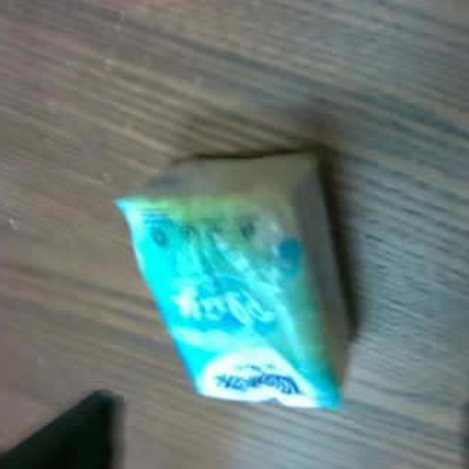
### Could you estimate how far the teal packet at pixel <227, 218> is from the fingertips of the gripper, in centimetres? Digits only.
5

